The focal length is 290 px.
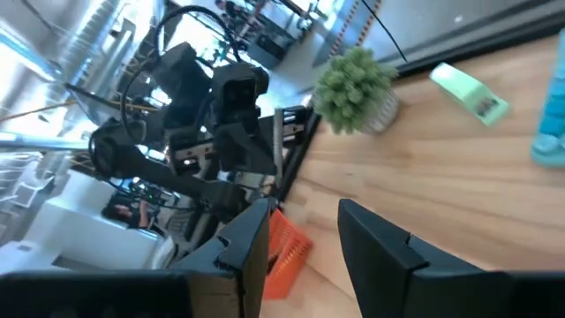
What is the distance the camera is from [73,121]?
172.48 inches

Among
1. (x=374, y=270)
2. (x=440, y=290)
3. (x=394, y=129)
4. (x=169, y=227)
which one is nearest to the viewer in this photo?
(x=440, y=290)

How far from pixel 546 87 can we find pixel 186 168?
41.3 centimetres

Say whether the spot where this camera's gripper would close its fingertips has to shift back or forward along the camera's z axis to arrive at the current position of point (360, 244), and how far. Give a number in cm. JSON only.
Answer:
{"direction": "back", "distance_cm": 2.5}

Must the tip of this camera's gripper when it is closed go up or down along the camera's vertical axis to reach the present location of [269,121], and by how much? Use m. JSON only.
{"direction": "up", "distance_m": 0.066}

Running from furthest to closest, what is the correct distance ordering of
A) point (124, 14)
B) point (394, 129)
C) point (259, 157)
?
point (124, 14) > point (394, 129) > point (259, 157)

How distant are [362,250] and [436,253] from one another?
2.2cm

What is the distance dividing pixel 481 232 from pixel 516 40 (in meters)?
0.25

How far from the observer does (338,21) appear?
11.975ft

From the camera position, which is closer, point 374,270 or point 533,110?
point 374,270

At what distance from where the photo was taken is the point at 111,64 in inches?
176.01

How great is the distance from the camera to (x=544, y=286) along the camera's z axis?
0.04m

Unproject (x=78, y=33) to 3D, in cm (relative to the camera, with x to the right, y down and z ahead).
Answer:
(-302.4, -191.6, 421.3)

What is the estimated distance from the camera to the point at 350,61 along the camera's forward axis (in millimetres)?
469

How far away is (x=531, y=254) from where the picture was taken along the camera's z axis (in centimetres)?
25.8

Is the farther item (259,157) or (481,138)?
(481,138)

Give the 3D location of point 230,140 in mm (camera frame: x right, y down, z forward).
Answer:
(-57, -24, 325)

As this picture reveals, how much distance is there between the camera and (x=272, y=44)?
4773mm

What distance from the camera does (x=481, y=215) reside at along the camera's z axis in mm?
309

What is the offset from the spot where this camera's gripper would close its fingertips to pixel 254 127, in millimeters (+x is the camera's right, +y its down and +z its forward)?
(-43, -60, 244)

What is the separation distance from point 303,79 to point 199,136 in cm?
360.7

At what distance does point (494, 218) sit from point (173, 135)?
358mm

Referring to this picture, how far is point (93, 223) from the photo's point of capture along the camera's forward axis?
4754 millimetres

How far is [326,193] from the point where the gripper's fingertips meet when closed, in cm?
48.4

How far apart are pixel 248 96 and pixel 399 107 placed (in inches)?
11.74

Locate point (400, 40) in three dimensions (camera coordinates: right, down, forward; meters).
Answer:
(0.963, -0.979, 2.288)

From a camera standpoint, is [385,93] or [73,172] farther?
[73,172]
